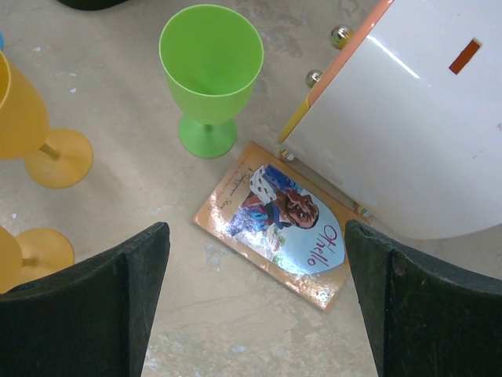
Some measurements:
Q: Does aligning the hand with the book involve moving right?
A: yes
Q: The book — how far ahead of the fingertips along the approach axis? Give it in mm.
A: 143 mm
